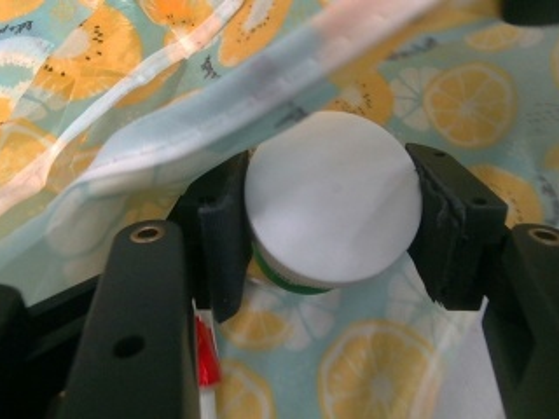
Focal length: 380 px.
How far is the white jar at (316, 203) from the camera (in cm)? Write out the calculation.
True size ≈ 4.0 cm
Endpoints: (252, 225), (416, 171)
Apparent size = √((416 - 252)² + (225 - 171)²) = 173 px
Depth = focal length · true size / apparent size = 380 · 4.0 / 173 = 8.8 cm
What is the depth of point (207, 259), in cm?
7.5
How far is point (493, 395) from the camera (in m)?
0.163
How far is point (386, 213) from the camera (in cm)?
8.3
